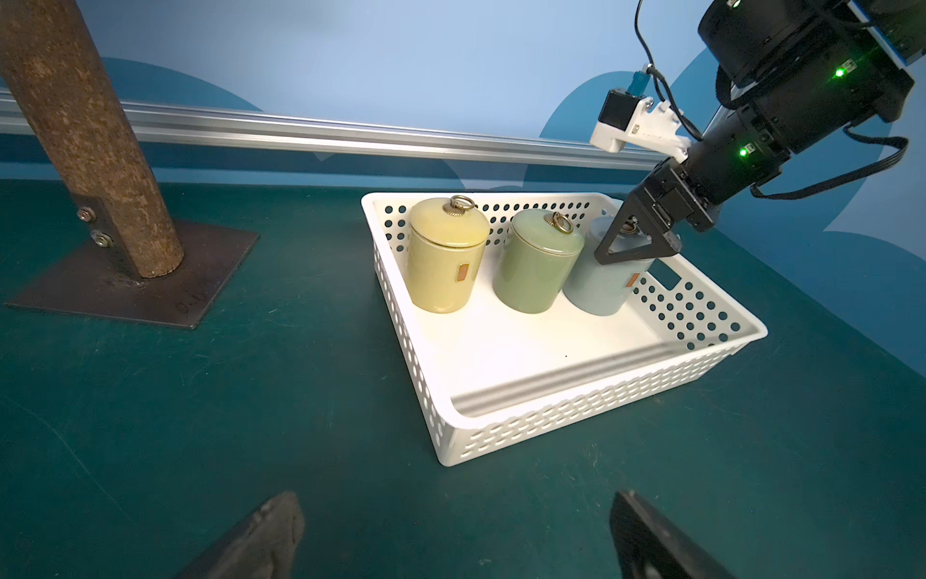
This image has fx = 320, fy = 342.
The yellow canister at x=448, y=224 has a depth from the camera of 30 cm.
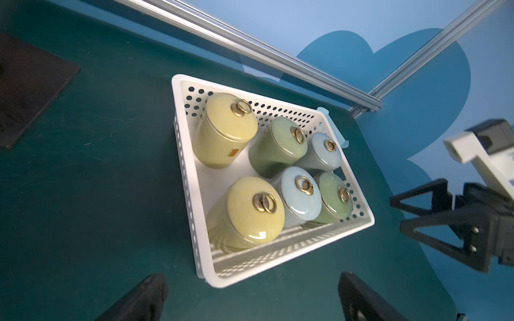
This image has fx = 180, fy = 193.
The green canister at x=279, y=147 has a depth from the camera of 29 cm.
